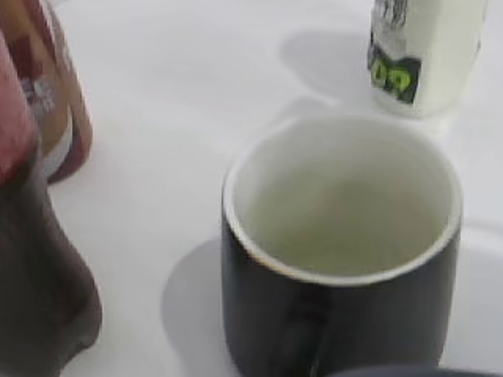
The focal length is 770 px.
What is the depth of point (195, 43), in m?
0.460
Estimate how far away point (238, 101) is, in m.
0.424
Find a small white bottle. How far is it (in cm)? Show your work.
Pixel: (426, 16)
Opposite edges: (371, 22), (481, 30)
Apparent size = √((481 − 371)² + (30 − 22)²) = 110 px
Real size ≈ 5.3 cm
Distance = focal length × real size ÷ apparent size = 770 × 5.3 ÷ 110 = 37.1 cm
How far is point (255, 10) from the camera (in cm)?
47.5
